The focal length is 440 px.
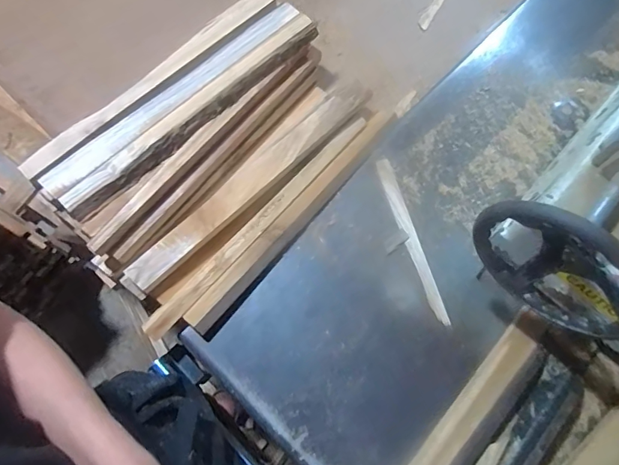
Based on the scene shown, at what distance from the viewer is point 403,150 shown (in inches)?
29.31

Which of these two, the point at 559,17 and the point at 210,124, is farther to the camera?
the point at 559,17

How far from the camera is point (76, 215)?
0.608 m

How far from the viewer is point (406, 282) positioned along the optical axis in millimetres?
669

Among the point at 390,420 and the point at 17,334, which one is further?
the point at 390,420

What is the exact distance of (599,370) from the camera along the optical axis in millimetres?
624

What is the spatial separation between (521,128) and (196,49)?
1.860 feet

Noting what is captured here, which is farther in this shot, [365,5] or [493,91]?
[365,5]

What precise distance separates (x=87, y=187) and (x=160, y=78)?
0.199 m

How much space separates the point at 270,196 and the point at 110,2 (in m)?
0.556

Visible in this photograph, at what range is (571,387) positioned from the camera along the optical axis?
1.936 feet

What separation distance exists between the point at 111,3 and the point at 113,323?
0.972 metres

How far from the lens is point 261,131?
2.415ft

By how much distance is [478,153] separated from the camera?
0.744 m

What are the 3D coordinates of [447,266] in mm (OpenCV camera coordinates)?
(221, 54, 699)

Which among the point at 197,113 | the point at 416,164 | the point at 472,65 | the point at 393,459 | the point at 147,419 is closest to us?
the point at 147,419

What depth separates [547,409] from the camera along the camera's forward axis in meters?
0.583

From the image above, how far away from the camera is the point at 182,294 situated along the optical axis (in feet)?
2.086

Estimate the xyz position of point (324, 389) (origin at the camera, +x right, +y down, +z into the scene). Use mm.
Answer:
(21, 217, 618)

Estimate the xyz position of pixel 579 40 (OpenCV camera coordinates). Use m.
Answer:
(0.534, -0.379, 0.840)

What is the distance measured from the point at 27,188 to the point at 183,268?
1.161 metres

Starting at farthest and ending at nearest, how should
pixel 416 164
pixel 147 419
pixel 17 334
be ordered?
pixel 416 164, pixel 147 419, pixel 17 334

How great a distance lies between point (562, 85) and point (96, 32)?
0.890 meters
